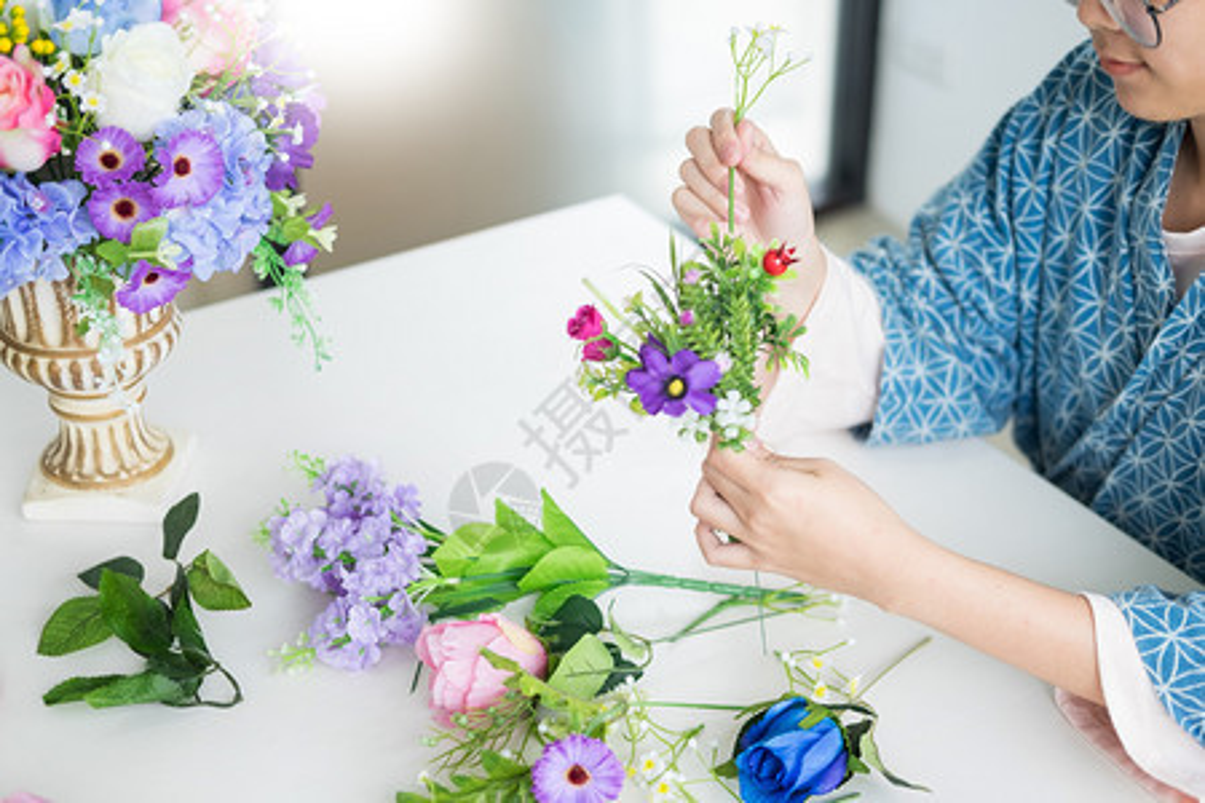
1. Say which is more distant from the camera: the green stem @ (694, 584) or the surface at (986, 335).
surface at (986, 335)
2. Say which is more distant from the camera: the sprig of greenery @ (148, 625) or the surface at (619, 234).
surface at (619, 234)
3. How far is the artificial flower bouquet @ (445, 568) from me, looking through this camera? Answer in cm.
108.7
